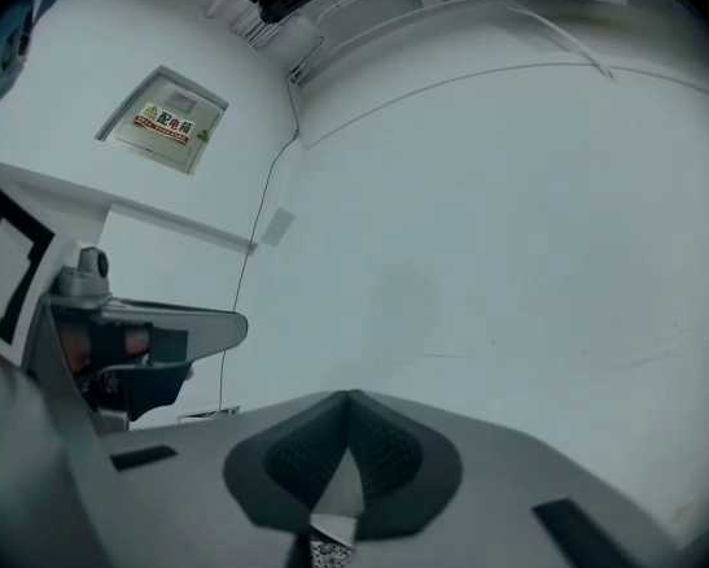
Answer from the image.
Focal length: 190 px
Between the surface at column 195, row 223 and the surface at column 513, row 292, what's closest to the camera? the surface at column 513, row 292
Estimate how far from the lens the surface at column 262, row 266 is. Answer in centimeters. 94.0 cm
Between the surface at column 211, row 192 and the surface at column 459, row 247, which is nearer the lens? the surface at column 459, row 247
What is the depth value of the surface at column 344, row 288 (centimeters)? 71.9 cm
